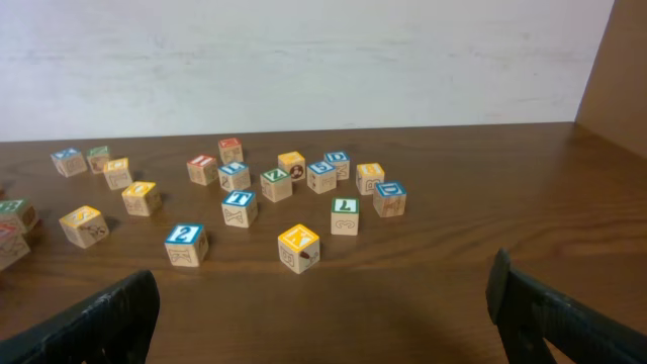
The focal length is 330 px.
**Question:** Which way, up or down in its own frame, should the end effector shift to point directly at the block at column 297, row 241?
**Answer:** In gripper coordinates, pointing straight at the block at column 297, row 241 requires the gripper to move down.

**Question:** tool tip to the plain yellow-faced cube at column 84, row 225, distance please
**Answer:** The fingertips are 350mm from the plain yellow-faced cube at column 84, row 225.

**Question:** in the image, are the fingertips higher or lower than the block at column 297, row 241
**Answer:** The fingertips are lower in the image.

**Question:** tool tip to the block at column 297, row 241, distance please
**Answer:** The fingertips are 221mm from the block at column 297, row 241.

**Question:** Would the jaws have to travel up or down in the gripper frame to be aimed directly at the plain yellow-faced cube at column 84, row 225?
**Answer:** To aim directly at the plain yellow-faced cube at column 84, row 225, the end effector must shift, in its own frame, down.

